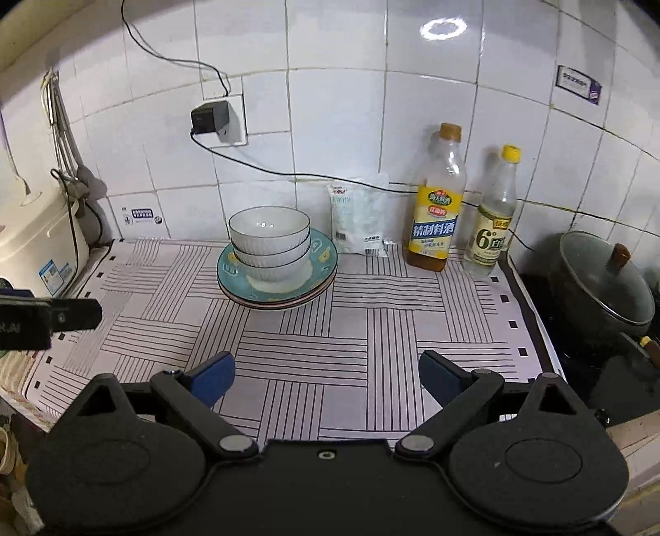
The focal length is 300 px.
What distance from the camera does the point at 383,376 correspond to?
0.357m

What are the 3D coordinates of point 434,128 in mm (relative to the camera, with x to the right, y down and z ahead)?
(186, -265, 450)

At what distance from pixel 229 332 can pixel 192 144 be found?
0.358 meters

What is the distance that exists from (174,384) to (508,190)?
0.523 metres

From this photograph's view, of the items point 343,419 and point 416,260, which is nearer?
point 343,419

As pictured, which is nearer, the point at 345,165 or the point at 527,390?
the point at 527,390

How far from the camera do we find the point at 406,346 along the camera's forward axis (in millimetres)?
393

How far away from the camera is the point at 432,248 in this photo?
0.501 meters

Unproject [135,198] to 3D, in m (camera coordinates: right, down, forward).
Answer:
(-0.418, -0.189, 0.563)

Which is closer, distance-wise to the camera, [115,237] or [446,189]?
[446,189]

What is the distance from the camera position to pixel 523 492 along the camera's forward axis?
36 mm

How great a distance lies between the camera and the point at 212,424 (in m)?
0.062

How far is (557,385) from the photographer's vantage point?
0.224 feet

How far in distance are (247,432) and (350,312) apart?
0.226 meters

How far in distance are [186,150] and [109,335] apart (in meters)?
0.362

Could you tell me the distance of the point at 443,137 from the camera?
41.0cm

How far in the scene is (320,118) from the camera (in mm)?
458
